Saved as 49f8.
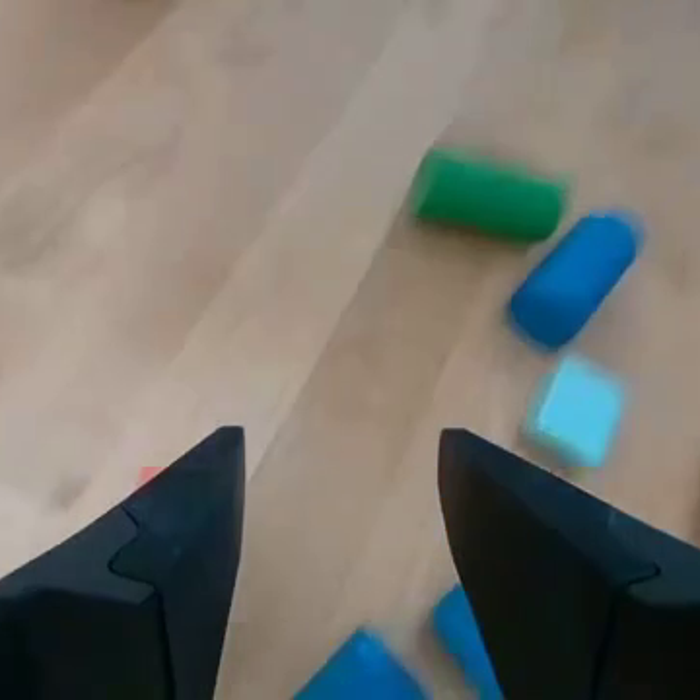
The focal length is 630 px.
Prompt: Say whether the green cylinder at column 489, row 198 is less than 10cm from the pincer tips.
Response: no

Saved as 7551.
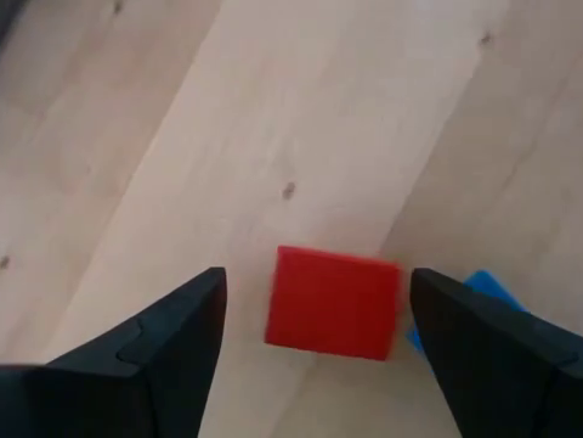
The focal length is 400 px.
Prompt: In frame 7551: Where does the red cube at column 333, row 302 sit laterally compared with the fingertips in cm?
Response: right: 0.5cm

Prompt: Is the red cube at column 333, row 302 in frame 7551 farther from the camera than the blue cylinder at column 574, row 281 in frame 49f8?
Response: no

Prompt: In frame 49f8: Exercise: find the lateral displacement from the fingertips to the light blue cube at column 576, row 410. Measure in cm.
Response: right: 10.3cm

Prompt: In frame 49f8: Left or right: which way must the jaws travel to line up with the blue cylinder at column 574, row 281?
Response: right

